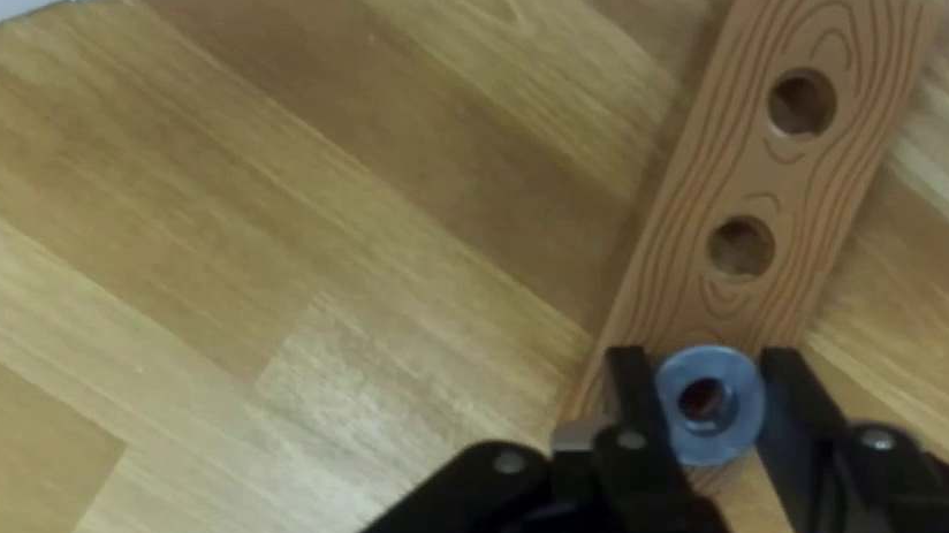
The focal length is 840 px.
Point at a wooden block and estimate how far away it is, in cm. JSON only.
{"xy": [772, 179], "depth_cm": 17.2}
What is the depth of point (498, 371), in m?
0.184
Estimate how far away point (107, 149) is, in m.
0.171
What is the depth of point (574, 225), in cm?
17.8
